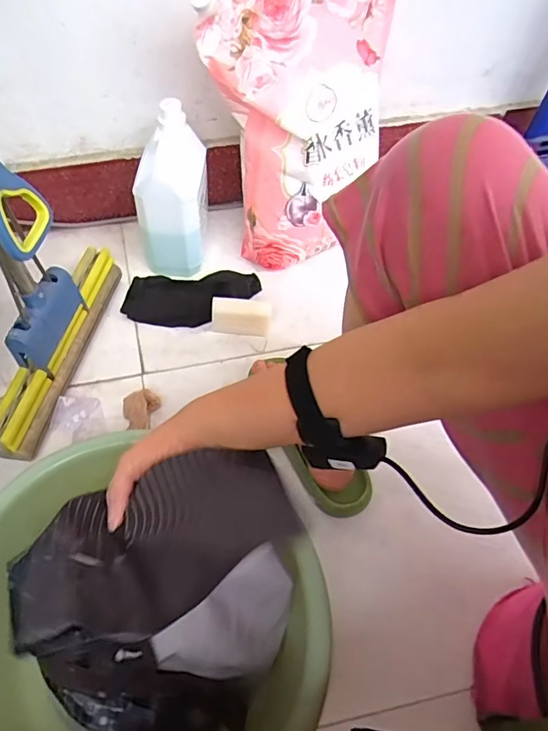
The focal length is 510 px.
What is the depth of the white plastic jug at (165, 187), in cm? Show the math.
Opposite edges: (169, 97), (169, 277)
Physical size ≈ 30.1 cm
Size in pixels = 277 − 97 = 180 px
Distance from the camera = focal length × physical size / size in pixels = 510 × 30.1 / 180 = 85.3 cm
